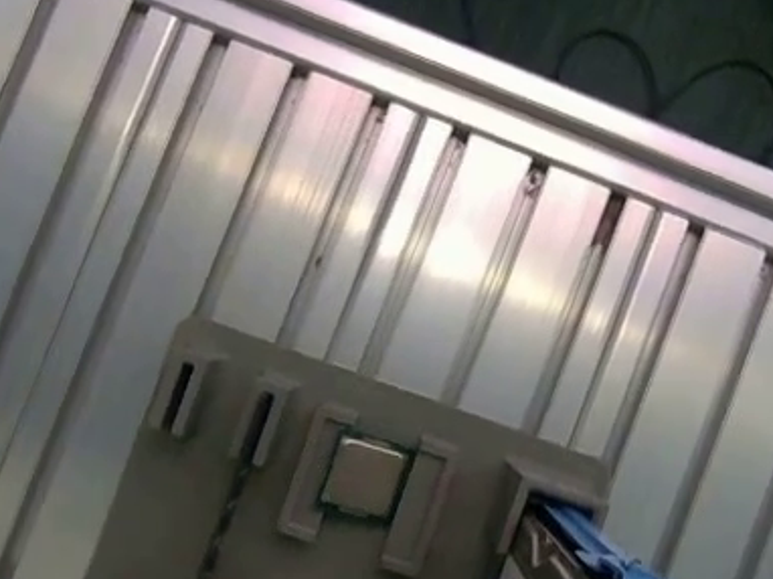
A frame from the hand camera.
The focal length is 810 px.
Tell me how wide the small square chip is. I need it in inches. Return JSON.
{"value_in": 1.2}
Please tell me the depth of the holder as seen from the camera. I need it in inches. Return JSON.
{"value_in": 14.0}
